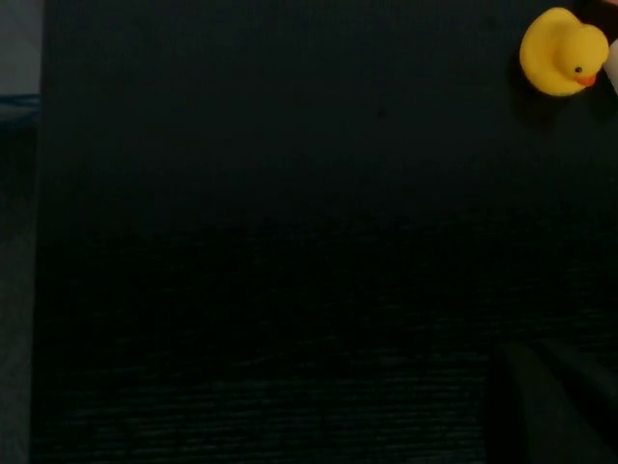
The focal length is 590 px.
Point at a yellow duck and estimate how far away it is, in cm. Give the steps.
Location: (560, 40)
Edge pixels: (524, 33), (596, 76)
Span in pixels = sqrt((596 - 524)^2 + (76 - 33)^2) = 84 px
Actual span ≈ 5.7 cm
Distance = focal length * actual span / span in pixels = 590 * 5.7 / 84 = 40.0 cm
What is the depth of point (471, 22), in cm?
40.8
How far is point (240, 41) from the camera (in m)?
0.395
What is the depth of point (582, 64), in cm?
36.4
